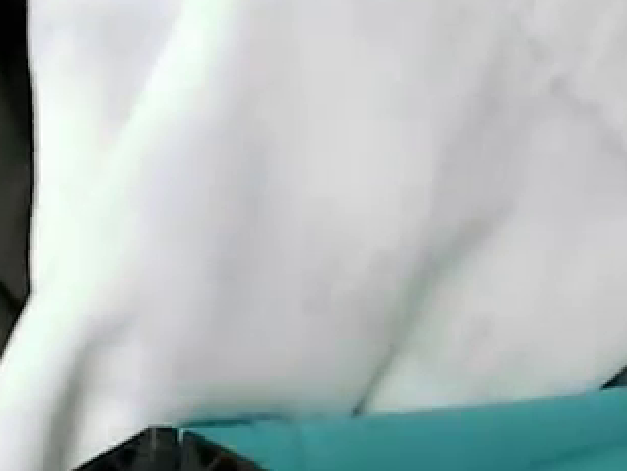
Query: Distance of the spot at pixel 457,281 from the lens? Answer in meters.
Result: 0.171 meters.
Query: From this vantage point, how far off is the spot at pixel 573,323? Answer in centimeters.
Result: 18.1 centimeters.
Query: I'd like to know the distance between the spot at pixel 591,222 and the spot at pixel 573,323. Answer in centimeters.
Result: 1.9 centimeters.
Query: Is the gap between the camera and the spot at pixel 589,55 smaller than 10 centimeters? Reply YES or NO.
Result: NO.
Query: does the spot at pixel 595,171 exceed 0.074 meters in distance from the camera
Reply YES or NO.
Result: YES.
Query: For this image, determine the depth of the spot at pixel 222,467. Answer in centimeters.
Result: 11.5 centimeters.
